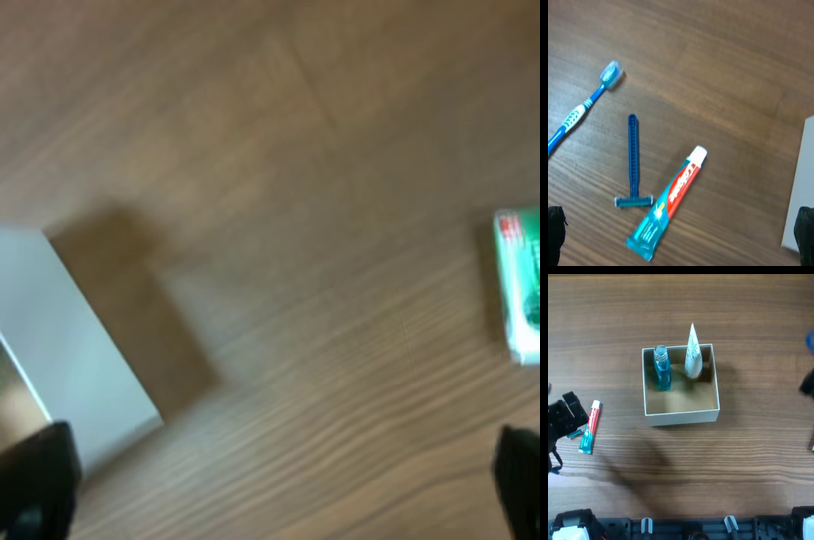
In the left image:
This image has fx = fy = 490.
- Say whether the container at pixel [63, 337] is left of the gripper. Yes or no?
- Yes
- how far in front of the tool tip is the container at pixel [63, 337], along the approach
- 22.2 centimeters
